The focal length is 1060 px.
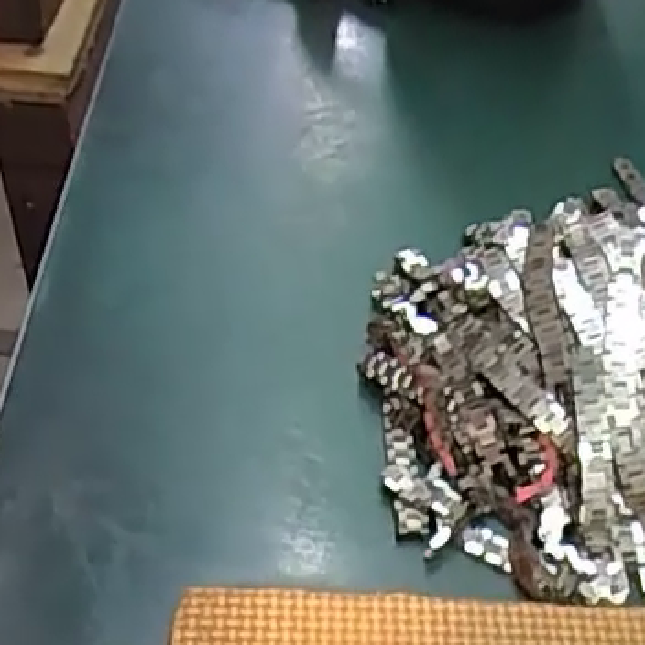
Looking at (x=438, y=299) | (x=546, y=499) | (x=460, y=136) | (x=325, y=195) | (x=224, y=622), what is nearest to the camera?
(x=224, y=622)

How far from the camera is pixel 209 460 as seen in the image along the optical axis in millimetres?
381

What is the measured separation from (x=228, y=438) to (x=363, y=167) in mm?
163

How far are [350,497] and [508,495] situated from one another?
0.056 metres

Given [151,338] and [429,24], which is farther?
[429,24]

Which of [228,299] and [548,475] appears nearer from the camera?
[548,475]

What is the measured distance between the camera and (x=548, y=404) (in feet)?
1.197

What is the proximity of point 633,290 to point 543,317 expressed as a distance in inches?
1.31

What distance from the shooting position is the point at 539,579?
350 millimetres

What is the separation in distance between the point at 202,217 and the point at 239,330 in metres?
0.062

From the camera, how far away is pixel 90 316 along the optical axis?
0.414 m

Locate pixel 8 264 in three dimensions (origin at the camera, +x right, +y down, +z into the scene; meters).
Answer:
(-0.394, -0.073, 1.336)

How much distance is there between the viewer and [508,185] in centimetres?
50.3

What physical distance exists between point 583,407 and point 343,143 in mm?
197

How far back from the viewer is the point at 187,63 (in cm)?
50.6

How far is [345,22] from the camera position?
54.9 cm

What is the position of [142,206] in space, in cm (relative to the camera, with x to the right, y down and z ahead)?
(-7.8, -5.0, 45.6)

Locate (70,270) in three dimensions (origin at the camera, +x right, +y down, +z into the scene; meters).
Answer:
(-0.101, -0.021, 0.427)

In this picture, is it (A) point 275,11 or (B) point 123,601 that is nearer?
(B) point 123,601

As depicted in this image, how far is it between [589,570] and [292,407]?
4.76 inches

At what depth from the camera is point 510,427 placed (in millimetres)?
369

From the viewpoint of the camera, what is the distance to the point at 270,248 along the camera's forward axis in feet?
1.455

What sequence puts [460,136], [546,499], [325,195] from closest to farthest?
[546,499]
[325,195]
[460,136]
